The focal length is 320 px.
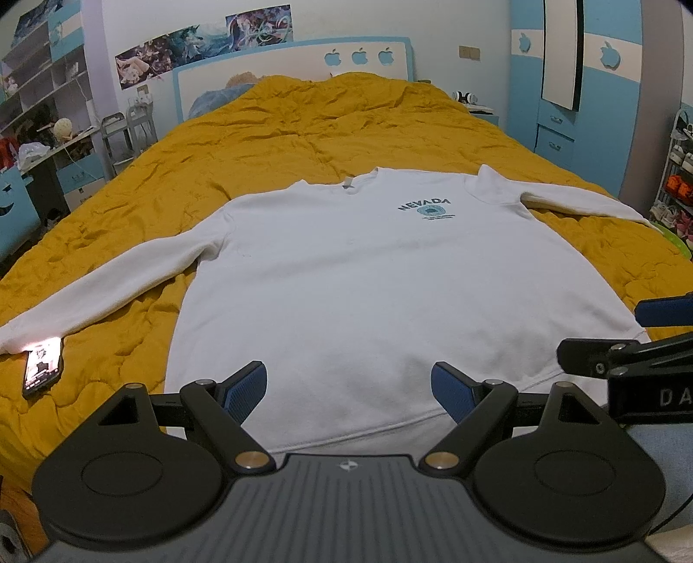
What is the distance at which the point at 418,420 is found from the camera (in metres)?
0.210

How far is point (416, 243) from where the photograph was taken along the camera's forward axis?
1.245 feet

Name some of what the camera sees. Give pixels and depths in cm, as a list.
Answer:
- orange bedspread (303, 143): 93.3 cm

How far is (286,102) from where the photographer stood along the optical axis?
139.0 centimetres

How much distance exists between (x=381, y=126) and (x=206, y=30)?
5.044 feet

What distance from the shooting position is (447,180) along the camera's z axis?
607 mm

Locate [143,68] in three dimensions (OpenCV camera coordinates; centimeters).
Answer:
(-140.6, -151.0, 145.9)

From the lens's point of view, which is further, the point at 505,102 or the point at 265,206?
the point at 505,102

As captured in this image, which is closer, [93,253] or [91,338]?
[91,338]

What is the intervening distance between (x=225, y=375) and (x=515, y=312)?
0.896ft

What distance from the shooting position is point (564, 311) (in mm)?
285

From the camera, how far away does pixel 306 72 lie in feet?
5.516

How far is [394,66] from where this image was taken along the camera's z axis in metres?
1.711

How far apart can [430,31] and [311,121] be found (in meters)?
1.279

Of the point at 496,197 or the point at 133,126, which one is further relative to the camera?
the point at 133,126

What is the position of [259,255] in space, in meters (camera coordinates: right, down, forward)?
(-0.114, -0.043, 0.397)

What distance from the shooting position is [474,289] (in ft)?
1.037

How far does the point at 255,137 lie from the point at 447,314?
1.130 m
